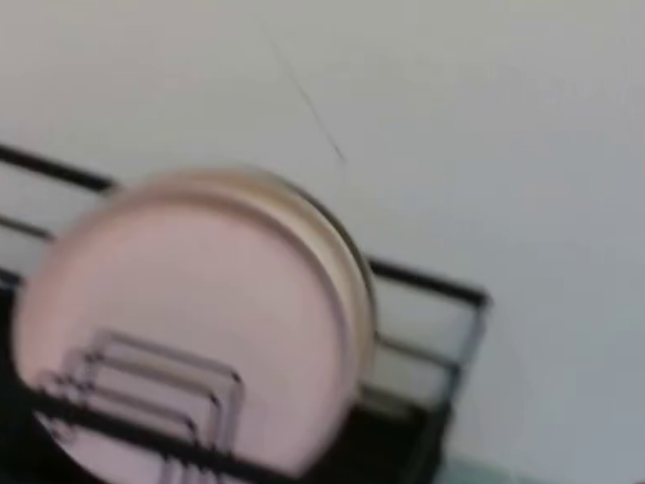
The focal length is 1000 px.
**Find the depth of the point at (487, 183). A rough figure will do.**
The distance from the camera to the point at (487, 183) is 645 mm.

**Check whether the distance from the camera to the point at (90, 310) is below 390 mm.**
no

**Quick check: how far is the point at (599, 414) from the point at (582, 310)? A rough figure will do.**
The distance from the point at (599, 414) to the point at (582, 310) is 75 mm.

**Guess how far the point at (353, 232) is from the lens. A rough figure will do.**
The point at (353, 232) lies at roughly 673 mm from the camera.

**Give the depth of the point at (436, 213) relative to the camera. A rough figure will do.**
The camera is separated from the point at (436, 213) by 658 mm.

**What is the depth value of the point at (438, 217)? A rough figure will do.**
The point at (438, 217) has a depth from the camera of 658 mm.

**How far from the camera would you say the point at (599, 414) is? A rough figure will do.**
From the lens, the point at (599, 414) is about 674 mm away.

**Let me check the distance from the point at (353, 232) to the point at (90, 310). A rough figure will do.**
The real-world distance between the point at (353, 232) and the point at (90, 310) is approximately 216 mm.

